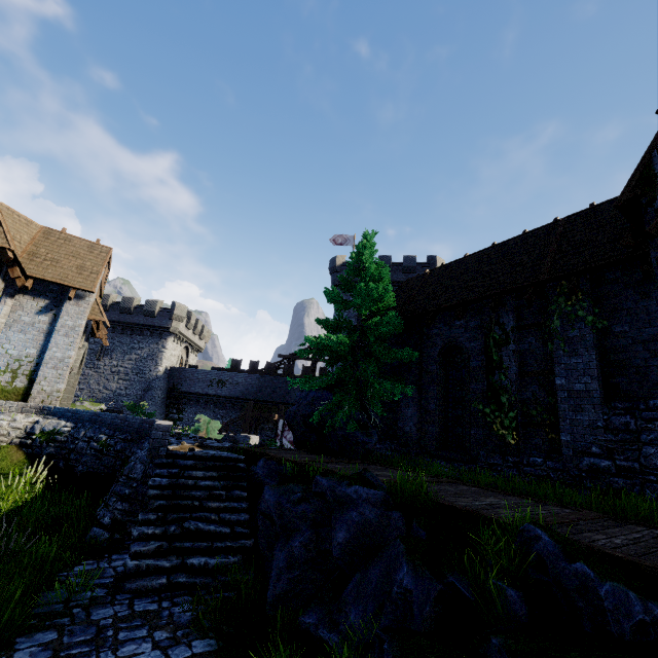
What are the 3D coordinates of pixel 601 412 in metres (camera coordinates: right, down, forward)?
(6.80, 2.09, 8.20)

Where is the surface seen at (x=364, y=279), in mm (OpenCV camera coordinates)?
(1379, -1938, 12789)

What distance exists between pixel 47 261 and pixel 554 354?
2079cm

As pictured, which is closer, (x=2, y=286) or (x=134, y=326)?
(x=2, y=286)

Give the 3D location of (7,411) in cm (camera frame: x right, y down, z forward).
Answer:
(-1208, 311, 1237)

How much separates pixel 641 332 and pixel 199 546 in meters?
11.2

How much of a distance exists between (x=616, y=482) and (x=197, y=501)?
9.62 meters

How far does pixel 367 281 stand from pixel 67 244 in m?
15.4

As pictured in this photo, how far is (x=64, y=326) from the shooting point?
1499cm

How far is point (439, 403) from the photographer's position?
487 inches

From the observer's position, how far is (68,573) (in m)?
5.91

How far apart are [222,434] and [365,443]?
12.7 metres

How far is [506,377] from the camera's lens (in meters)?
10.4

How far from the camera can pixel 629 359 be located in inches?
321

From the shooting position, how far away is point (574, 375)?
29.1 ft

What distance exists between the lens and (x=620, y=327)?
8469 mm

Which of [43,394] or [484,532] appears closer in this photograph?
[484,532]

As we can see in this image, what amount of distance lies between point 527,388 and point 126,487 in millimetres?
11139

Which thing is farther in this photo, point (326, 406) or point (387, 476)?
point (326, 406)

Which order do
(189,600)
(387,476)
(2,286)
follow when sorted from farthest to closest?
(2,286) → (387,476) → (189,600)

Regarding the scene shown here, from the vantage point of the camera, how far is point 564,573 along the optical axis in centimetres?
296

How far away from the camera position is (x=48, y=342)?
14.8 m

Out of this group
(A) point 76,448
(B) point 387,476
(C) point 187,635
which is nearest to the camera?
(C) point 187,635
